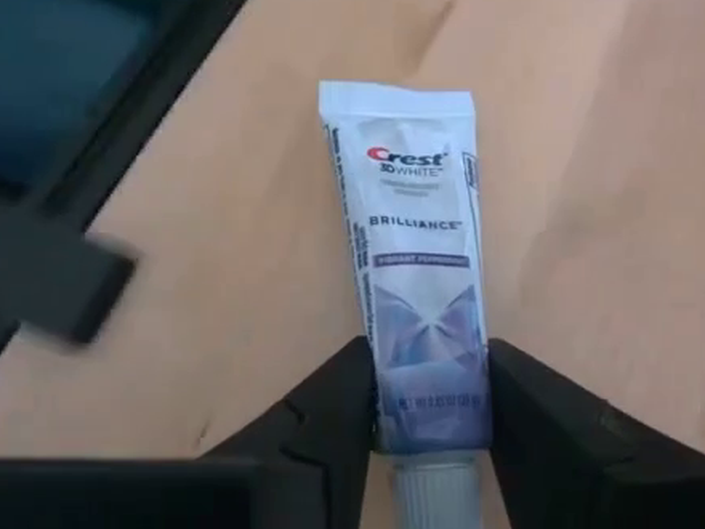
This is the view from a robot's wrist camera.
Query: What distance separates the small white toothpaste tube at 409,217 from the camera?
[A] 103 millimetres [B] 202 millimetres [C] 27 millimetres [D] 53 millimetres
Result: [A]
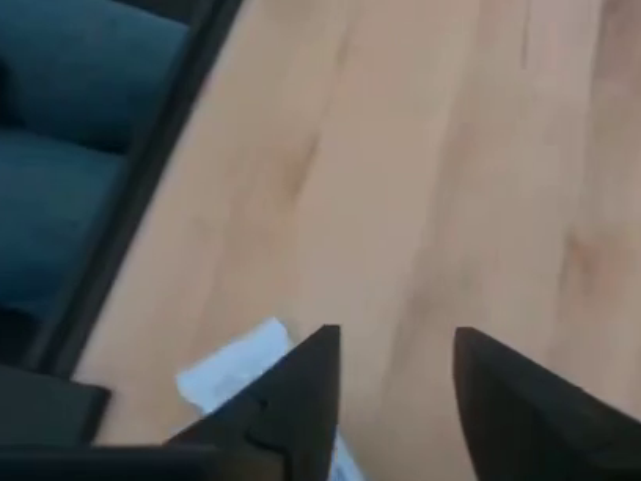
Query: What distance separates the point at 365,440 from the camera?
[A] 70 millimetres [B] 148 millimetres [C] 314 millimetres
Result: [B]
